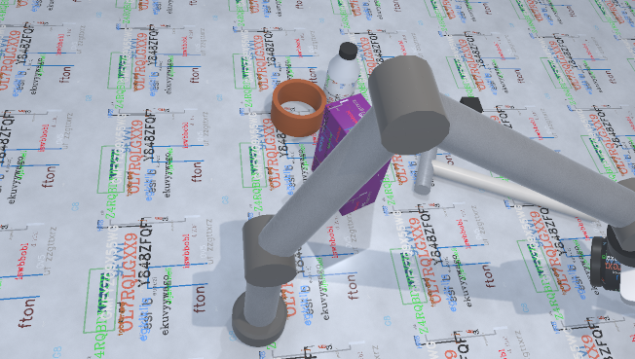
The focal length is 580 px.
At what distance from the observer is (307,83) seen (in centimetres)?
100.7

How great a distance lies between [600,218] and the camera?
58.1 cm

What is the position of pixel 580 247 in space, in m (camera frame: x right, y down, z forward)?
(0.431, 0.111, 0.943)

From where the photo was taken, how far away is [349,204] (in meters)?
0.89

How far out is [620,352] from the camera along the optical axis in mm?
844

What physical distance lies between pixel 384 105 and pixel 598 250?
1.707ft

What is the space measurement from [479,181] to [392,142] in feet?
1.82

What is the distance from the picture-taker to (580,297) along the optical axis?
88.9 cm

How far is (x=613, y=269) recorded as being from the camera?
2.588 ft

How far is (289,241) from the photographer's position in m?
0.59

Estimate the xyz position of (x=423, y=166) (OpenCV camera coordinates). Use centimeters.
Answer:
(17.6, -2.1, 96.5)

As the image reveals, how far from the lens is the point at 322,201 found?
535 millimetres

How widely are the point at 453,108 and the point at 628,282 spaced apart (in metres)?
0.41

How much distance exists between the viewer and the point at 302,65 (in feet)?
3.61

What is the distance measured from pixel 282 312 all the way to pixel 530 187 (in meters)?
0.38

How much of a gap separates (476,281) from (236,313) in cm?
36.5

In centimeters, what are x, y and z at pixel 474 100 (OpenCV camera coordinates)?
(29.1, -14.6, 106.2)

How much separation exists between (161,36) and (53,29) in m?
0.19
